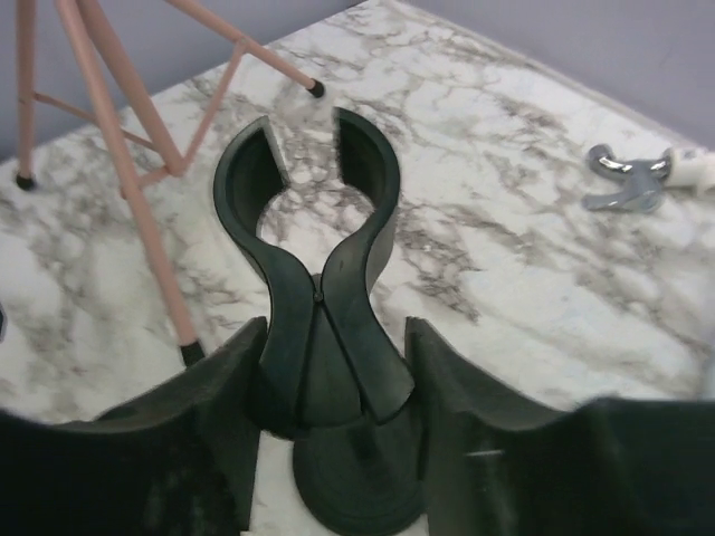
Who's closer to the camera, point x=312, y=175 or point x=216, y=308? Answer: point x=216, y=308
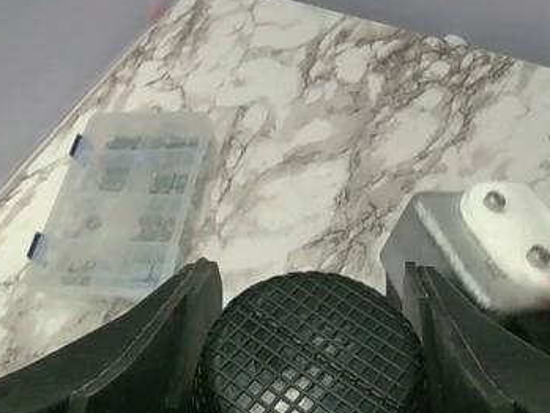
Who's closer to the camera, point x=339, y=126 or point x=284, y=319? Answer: point x=284, y=319
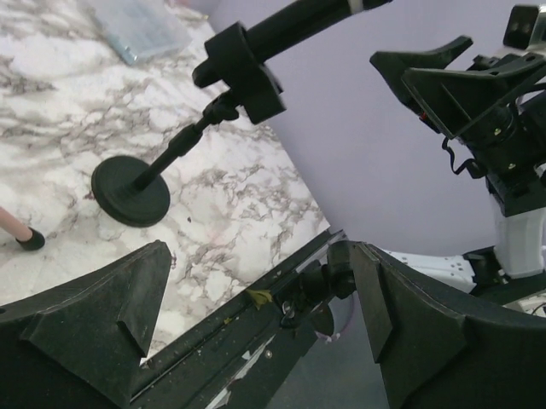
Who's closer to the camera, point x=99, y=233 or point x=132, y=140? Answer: point x=99, y=233
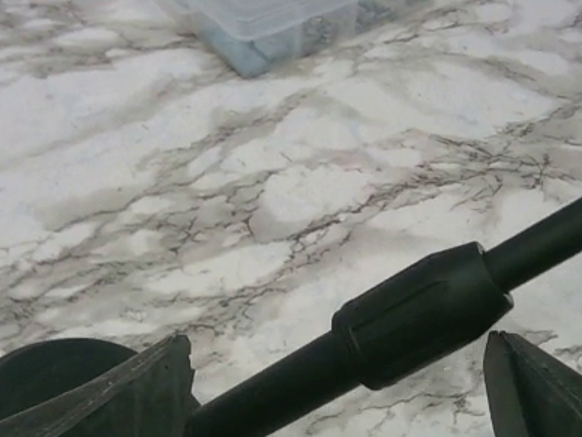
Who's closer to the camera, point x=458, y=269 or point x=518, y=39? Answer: point x=458, y=269
